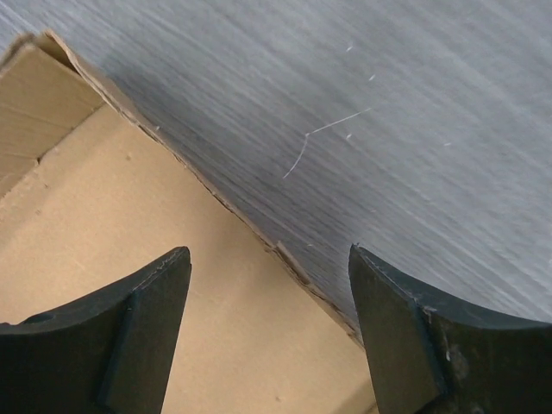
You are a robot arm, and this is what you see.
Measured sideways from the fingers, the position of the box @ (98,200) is 98 millimeters left.
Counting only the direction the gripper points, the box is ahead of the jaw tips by 47 millimeters.
